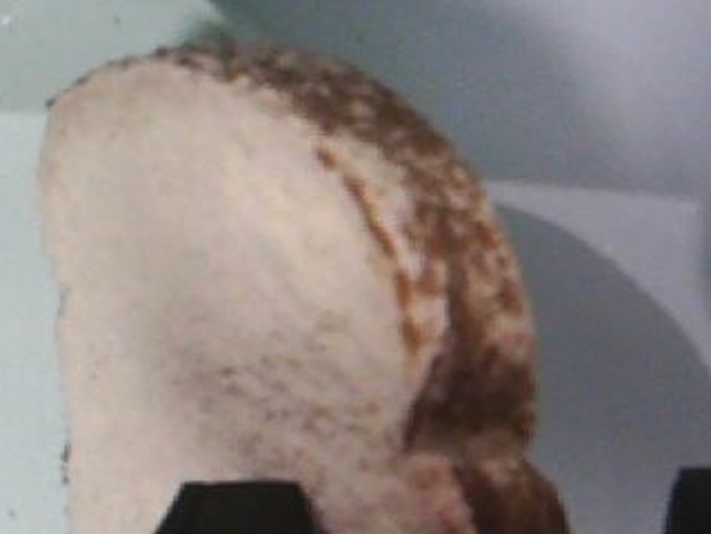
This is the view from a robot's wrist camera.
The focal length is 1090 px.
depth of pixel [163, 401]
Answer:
Approximately 0.137 meters.
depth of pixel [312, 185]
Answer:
Approximately 0.109 meters.
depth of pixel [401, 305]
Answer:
Approximately 0.102 meters.
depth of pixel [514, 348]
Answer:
Approximately 0.107 meters.
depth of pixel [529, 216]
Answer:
Approximately 0.145 meters.
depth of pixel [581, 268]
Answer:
Approximately 0.140 meters.
